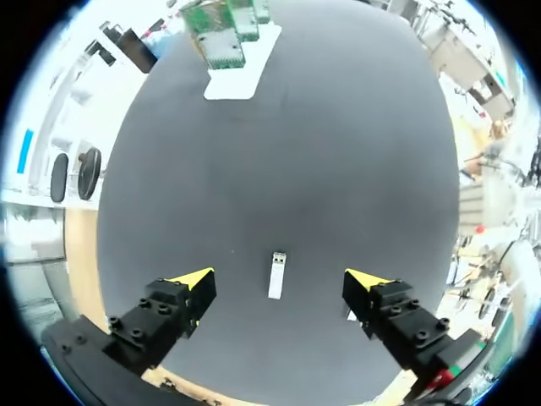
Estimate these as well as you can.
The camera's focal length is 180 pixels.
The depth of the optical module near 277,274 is 18.9cm.
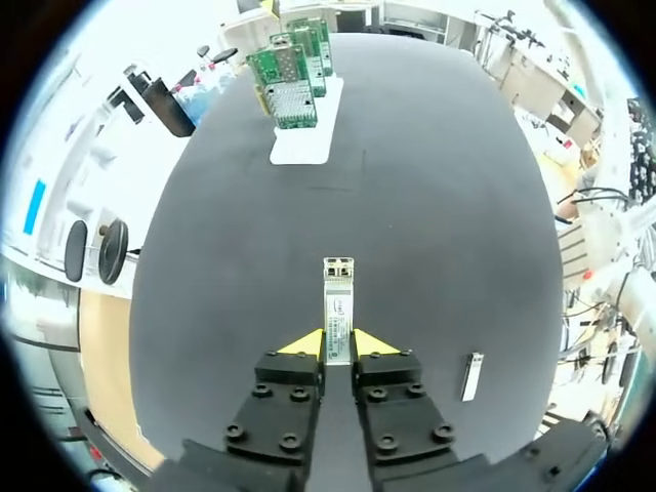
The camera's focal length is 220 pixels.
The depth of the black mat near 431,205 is 23.6cm.
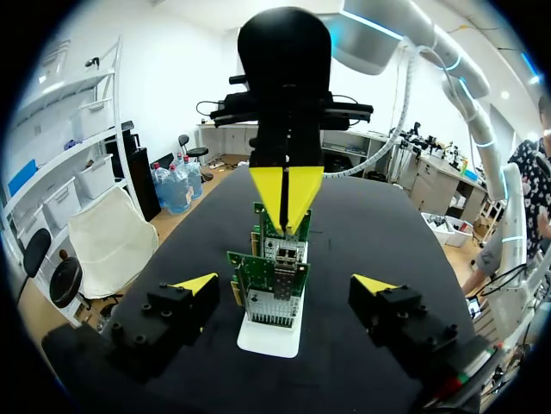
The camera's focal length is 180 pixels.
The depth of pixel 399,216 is 47.1cm.
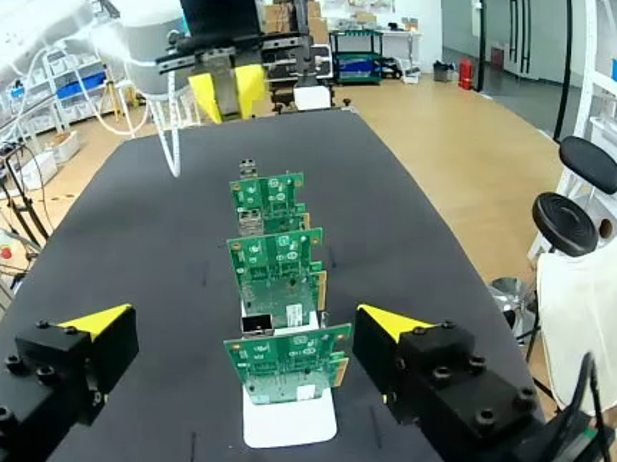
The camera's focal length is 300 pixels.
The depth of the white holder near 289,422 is 22.4cm.
